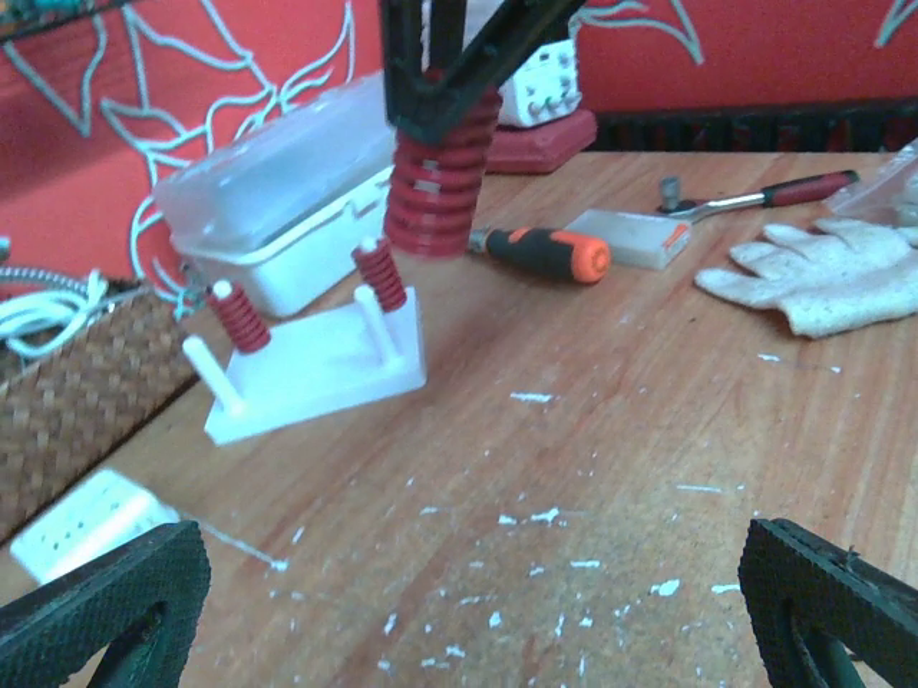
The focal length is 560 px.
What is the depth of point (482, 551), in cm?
27.3
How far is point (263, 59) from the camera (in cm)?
63.3
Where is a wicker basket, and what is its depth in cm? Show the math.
Pixel: (75, 404)
Opposite edges: (35, 364), (110, 454)
Apparent span = √((110 − 35)² + (454 − 364)²) = 117 px
Real span ≈ 8.1 cm
Depth = focal length × real span / apparent span = 560 × 8.1 / 117 = 38.8 cm
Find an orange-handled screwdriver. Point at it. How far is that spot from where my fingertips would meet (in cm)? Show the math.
Where the fingertips would meet: pixel (472, 547), depth ≈ 9.5 cm
Orange-handled screwdriver: pixel (560, 254), depth ≈ 42.3 cm
Forward = object depth − fingertip depth = 42.3 − 9.5 = 32.8 cm
Right of the fingertips ≈ 6.8 cm
Down from the fingertips ≈ -10.6 cm
Distance = √(forward² + right² + down²) = √(32.8² + 6.8² + (-10.6)²) = 35.1 cm
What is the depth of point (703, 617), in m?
0.22
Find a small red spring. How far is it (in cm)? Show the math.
Pixel: (375, 258)
Opposite edges: (367, 241), (397, 307)
Apparent span = √((397 − 367)² + (307 − 241)²) = 72 px
Real span ≈ 5.7 cm
Depth = focal length × real span / apparent span = 560 × 5.7 / 72 = 44.3 cm
